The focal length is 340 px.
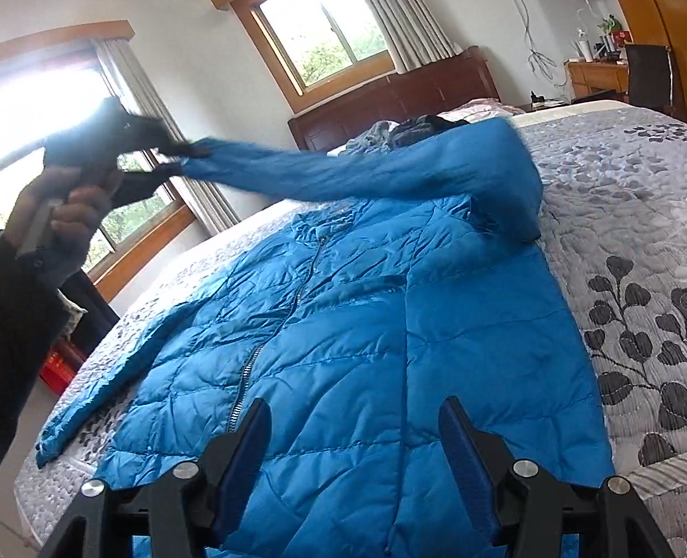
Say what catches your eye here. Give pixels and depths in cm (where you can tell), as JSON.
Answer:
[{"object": "grey leaf-print bedspread", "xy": [686, 293]}, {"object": "blue puffer jacket", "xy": [355, 337], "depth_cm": 22.8}]

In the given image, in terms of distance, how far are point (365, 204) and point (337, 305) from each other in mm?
253

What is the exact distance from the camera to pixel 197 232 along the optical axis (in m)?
2.282

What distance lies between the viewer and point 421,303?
23.3 cm

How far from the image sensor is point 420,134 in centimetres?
88.7

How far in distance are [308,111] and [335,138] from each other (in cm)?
36.0

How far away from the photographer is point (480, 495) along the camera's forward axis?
0.067 metres

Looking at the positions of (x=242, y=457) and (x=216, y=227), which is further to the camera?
(x=216, y=227)

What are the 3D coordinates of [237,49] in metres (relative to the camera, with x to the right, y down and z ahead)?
(-1.008, -2.222, 2.593)

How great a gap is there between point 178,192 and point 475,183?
99.03 inches

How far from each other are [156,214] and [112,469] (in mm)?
2271

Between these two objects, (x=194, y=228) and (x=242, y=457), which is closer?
(x=242, y=457)

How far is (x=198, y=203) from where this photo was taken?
219.9cm

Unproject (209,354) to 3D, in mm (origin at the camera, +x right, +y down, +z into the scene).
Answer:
(-135, 73, 316)

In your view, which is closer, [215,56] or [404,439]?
[404,439]

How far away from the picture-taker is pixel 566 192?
31.0 cm

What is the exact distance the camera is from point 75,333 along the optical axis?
1.123 metres

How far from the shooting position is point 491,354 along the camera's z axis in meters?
0.170
